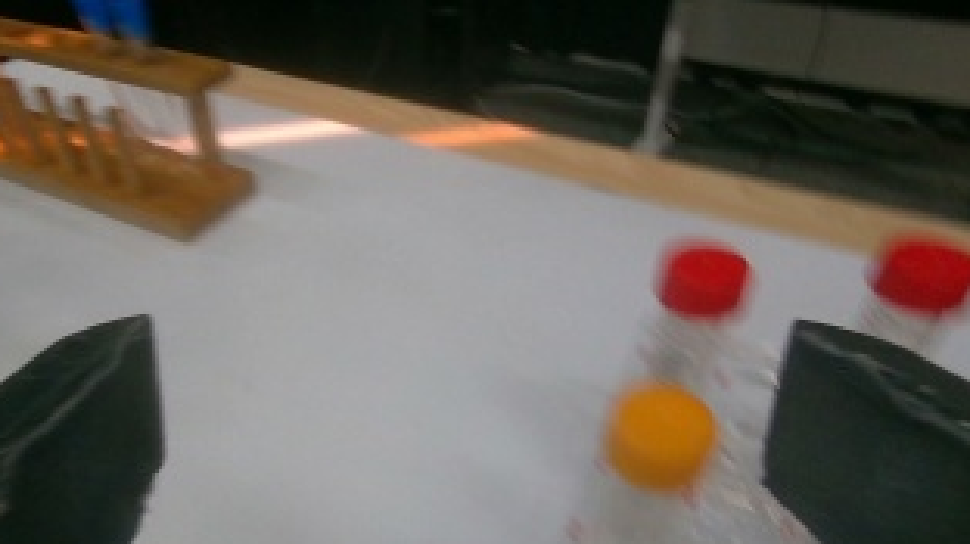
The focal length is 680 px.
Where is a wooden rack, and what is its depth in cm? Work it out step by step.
Pixel: (73, 153)
Edge pixels: (69, 199), (102, 41)
Apparent size = sqrt((102 - 69)**2 + (199 - 41)**2) = 161 px
Actual size ~ 9.9 cm
Depth = focal length * actual size / apparent size = 680 * 9.9 / 161 = 41.8 cm
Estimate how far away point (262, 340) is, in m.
0.334
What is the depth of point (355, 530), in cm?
25.2
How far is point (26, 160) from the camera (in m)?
0.453
